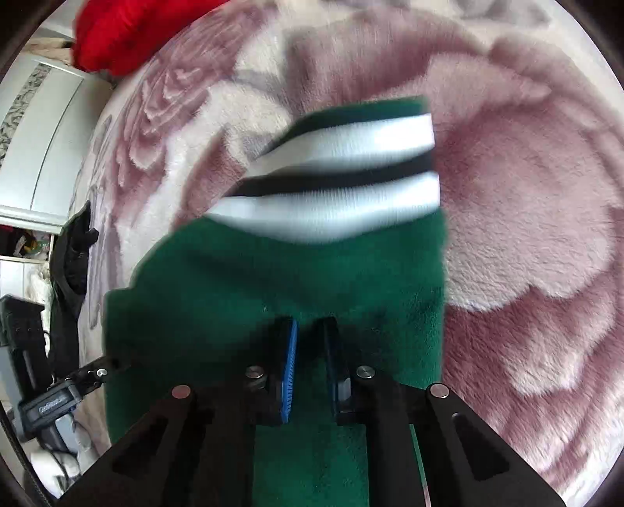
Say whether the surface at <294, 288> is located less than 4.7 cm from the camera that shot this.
No.
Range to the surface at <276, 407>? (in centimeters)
Looks like 6.1 cm.
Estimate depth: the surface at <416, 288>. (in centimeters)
I'd estimate 10.2 cm.
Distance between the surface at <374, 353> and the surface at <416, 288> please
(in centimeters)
That's roughly 3.5 cm.
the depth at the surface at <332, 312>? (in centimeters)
Close to 10.8 cm.
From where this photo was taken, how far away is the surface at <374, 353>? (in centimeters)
The camera is 10.0 cm from the surface at <374, 353>.
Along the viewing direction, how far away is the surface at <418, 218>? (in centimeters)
10.3 cm from the camera.
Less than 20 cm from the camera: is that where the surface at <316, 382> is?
Yes.
